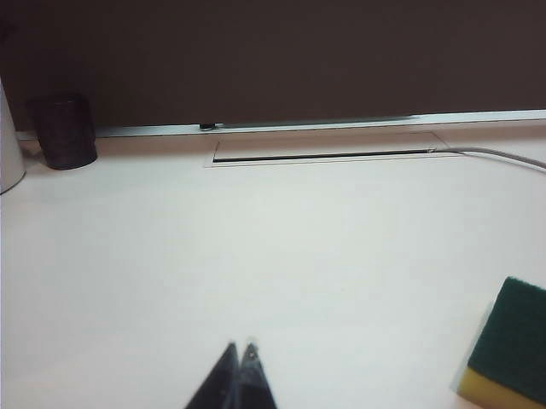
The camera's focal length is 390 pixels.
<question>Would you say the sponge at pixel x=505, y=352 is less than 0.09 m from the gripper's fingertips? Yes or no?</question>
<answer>No.</answer>
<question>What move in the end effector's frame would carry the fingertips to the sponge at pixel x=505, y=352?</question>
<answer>Right: 0.152 m, down: 0.123 m, forward: 0.108 m.</answer>
